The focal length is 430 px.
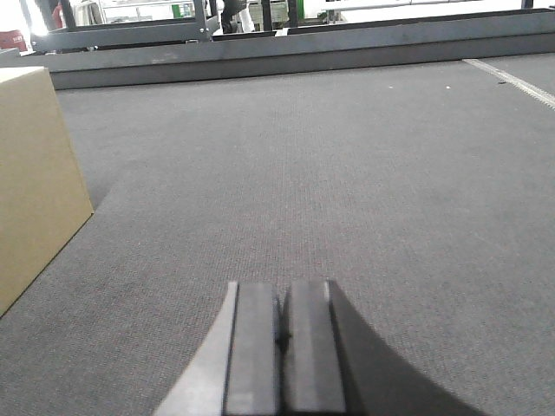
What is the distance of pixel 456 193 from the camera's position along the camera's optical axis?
424 millimetres

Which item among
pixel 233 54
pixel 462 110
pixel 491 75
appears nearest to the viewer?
pixel 462 110

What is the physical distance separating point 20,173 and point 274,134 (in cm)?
34.1

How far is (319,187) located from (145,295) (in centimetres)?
21.2

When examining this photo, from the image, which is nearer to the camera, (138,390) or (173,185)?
(138,390)

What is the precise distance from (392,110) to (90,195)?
0.439m

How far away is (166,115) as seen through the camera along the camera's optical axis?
74.5 centimetres

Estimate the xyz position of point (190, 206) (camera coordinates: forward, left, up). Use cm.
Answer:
(44.7, 9.0, -1.3)

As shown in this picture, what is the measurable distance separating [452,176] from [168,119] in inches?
18.39

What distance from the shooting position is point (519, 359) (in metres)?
0.252

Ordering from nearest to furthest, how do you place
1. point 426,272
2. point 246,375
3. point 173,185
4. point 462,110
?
point 246,375 < point 426,272 < point 173,185 < point 462,110

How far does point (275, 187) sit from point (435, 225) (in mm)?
171

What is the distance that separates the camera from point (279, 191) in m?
0.459

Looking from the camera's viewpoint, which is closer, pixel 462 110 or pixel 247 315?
pixel 247 315

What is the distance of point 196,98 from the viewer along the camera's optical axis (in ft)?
2.712

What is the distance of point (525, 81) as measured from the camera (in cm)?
72.5

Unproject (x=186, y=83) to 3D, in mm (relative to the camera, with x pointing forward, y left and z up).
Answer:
(942, 197, 242)

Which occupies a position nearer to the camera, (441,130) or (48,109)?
(48,109)

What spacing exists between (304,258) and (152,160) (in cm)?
30.5

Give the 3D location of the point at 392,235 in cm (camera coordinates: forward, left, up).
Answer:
(37.1, -10.0, -3.6)

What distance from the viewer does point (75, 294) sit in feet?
1.115

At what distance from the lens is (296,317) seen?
98 mm

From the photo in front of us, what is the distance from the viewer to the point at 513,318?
0.279 m
